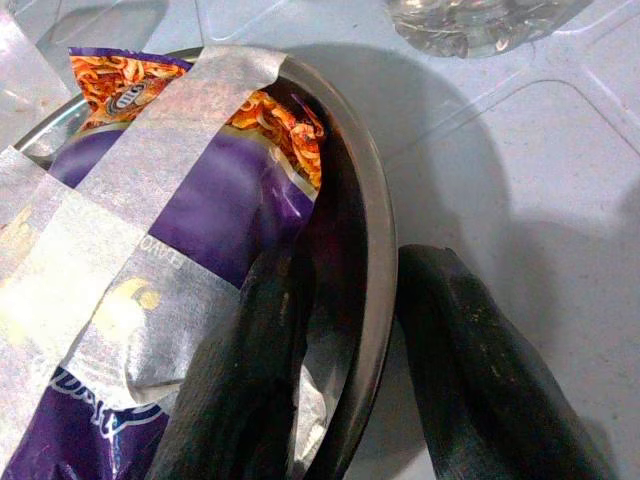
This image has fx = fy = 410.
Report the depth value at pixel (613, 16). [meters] 0.113 m
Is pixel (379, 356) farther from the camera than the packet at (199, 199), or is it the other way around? the packet at (199, 199)
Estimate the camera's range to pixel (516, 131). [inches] 4.4 in
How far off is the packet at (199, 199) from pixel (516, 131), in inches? 3.5 in
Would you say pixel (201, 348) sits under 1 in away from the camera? no
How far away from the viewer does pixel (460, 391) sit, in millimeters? 63 mm
